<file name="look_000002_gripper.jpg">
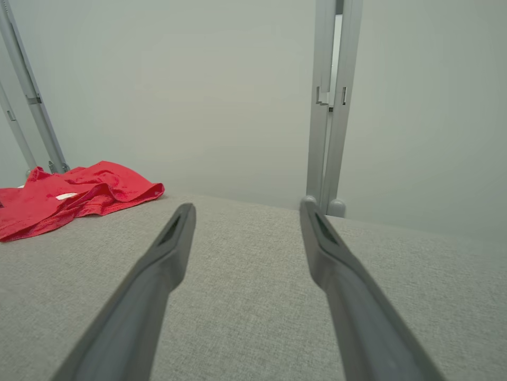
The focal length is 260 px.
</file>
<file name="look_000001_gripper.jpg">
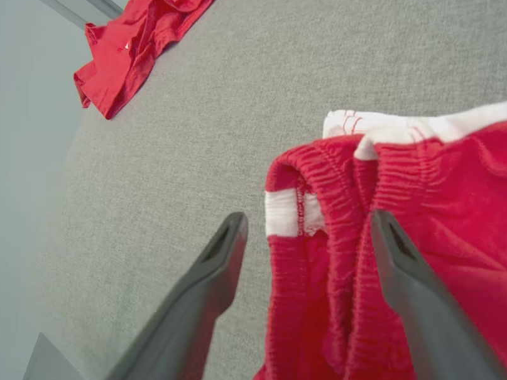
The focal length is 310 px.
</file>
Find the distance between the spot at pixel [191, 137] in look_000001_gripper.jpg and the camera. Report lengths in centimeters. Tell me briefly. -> The spot at pixel [191, 137] in look_000001_gripper.jpg sits about 27.7 cm away.
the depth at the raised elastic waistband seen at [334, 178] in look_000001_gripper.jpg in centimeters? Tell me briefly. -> Approximately 11.1 cm.
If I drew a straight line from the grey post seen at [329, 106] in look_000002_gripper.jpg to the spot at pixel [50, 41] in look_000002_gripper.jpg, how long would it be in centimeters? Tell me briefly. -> Best guess: 87.6 cm.
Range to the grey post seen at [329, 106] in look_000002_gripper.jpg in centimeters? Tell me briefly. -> Approximately 56.9 cm.
